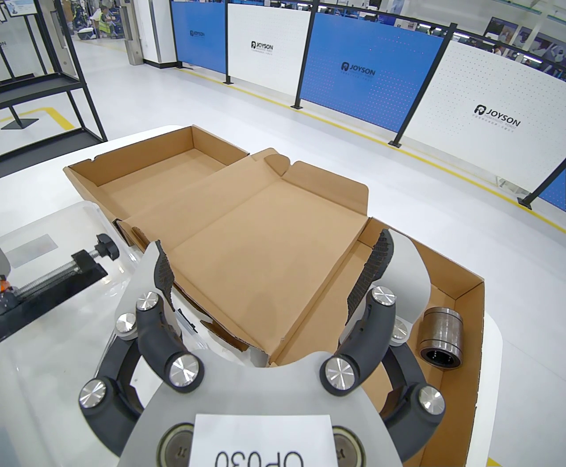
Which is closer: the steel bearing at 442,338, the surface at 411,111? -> The steel bearing at 442,338
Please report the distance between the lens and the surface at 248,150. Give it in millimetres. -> ~2017 millimetres
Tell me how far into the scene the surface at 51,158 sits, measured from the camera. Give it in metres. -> ~1.167 metres
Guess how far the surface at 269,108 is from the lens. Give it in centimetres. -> ~273.6 centimetres
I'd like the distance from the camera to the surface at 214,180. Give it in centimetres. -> ~42.0 centimetres
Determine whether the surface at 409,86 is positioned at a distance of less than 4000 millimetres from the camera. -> Yes
